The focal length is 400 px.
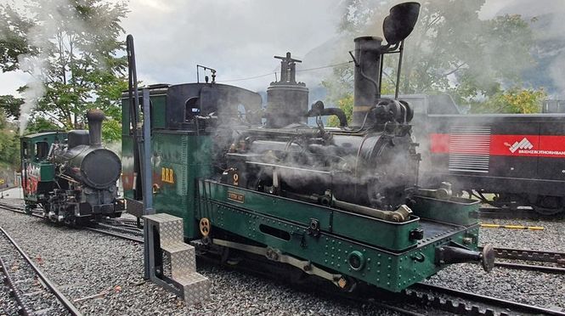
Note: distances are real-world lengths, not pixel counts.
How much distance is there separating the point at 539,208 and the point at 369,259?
733 cm

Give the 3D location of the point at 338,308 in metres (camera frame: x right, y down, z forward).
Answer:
(0.60, 1.60, 4.25)

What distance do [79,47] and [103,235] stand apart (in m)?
9.87

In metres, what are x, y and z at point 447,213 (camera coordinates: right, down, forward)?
(2.00, 0.67, 4.85)

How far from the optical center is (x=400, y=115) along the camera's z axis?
4422 mm

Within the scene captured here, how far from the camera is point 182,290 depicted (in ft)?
14.4

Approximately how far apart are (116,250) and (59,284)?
174 cm

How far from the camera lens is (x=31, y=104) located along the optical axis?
15.9 meters

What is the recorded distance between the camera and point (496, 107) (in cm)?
1683

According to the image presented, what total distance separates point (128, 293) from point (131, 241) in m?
2.98

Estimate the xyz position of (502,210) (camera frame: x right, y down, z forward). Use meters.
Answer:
(5.36, 1.27, 9.75)

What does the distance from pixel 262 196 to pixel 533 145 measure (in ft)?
23.4

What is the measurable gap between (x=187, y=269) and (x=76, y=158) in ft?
21.6

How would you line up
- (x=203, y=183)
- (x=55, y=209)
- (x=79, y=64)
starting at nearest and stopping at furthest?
(x=203, y=183), (x=55, y=209), (x=79, y=64)

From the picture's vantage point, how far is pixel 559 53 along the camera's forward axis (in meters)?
8.54

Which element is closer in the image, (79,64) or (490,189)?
(490,189)

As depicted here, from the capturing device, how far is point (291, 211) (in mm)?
4391

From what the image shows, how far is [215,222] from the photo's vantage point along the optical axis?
17.9ft

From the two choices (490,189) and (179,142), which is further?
(490,189)

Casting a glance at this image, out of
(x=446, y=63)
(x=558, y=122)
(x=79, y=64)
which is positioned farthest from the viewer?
(x=79, y=64)

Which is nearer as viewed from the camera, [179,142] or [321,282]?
[321,282]

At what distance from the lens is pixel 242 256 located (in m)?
5.54

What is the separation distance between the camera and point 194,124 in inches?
221
